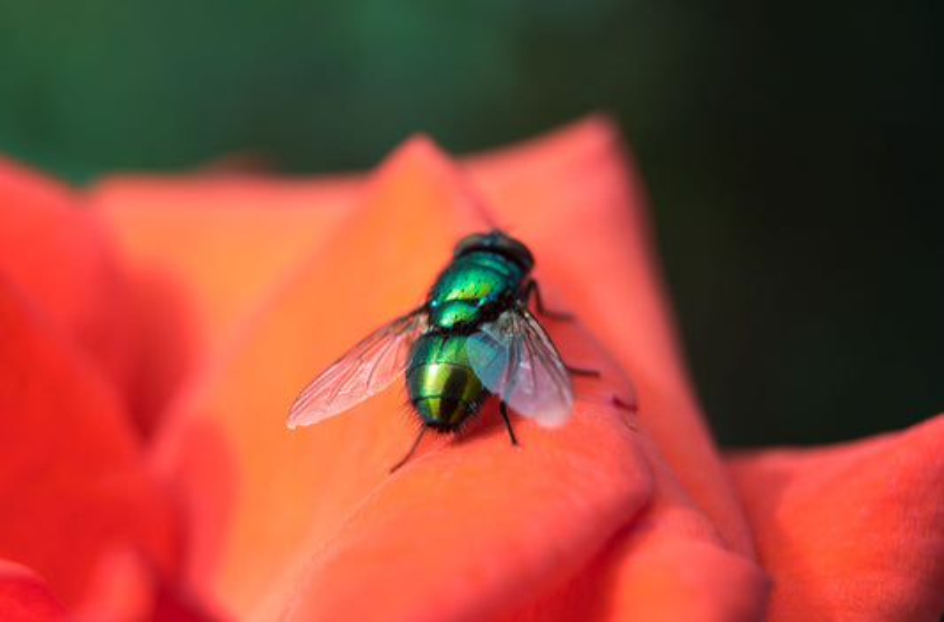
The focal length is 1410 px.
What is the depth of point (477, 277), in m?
0.05
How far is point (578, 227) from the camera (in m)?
0.07
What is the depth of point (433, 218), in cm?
5.7
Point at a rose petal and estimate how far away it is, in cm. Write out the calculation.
Position in the image: (611, 287)
Endpoints: (541, 139), (746, 553)
Size in the image = √((746 - 541)² + (553 - 139)²) = 462 px
Actual size ≈ 2.1 cm
Distance from the camera = focal length × actual size / size in the image = 1410 × 2.1 / 462 = 6.4 cm
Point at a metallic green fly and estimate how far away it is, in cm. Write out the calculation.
Position in the image: (459, 348)
Endpoints: (289, 412), (565, 316)
Size in the image = √((565 - 289)² + (412 - 316)²) = 292 px
Actual size ≈ 1.1 cm
Distance from the camera = focal length × actual size / size in the image = 1410 × 1.1 / 292 = 5.3 cm
